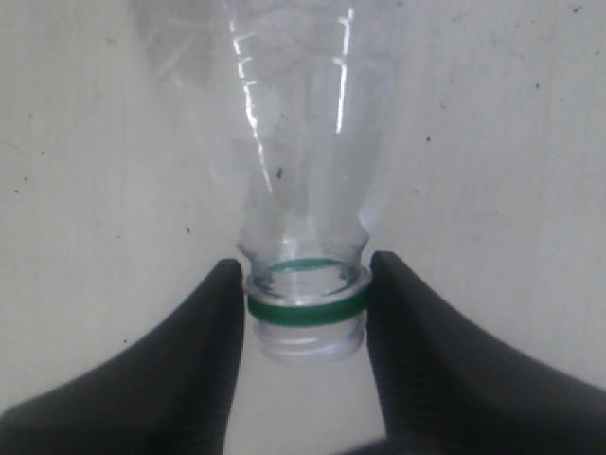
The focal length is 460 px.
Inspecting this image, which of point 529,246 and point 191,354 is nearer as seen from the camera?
point 191,354

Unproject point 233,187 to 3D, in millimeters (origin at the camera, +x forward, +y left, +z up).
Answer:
(136, 20, 6)

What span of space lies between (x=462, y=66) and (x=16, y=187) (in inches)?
5.57

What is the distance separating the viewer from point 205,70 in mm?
128

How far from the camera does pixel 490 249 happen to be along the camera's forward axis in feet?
0.411

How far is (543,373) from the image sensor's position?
6.9cm

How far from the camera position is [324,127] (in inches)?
4.94

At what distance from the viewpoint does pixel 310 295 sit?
0.369 ft

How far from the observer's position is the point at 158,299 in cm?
15.2

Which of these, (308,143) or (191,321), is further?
(308,143)

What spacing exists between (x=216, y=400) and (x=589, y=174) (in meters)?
0.101

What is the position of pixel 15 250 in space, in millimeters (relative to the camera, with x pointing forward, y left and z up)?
(161, 98, -15)

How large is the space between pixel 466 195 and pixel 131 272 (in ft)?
0.346

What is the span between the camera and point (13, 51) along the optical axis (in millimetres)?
143

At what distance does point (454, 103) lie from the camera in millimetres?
118

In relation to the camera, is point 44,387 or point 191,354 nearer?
point 191,354

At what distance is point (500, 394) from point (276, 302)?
0.192ft
